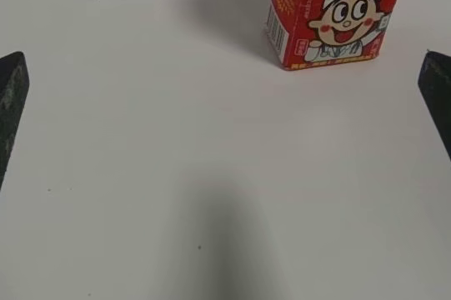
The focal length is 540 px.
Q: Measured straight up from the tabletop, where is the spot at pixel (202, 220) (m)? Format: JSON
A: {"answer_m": 0.000}
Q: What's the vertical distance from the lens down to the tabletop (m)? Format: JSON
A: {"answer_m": 0.180}
